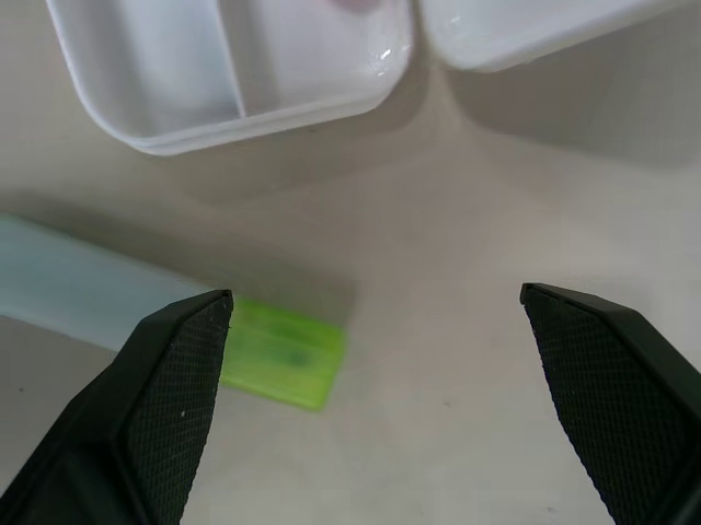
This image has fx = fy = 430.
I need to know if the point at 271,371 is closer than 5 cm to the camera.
nope

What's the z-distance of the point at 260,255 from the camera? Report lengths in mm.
That's 130 mm.

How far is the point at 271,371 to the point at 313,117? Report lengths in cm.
They're about 7.4 cm apart.

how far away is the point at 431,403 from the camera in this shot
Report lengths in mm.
That's 139 mm.

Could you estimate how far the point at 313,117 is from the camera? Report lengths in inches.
It's roughly 4.9 in from the lens.

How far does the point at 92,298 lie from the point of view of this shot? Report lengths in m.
I'd say 0.111 m.

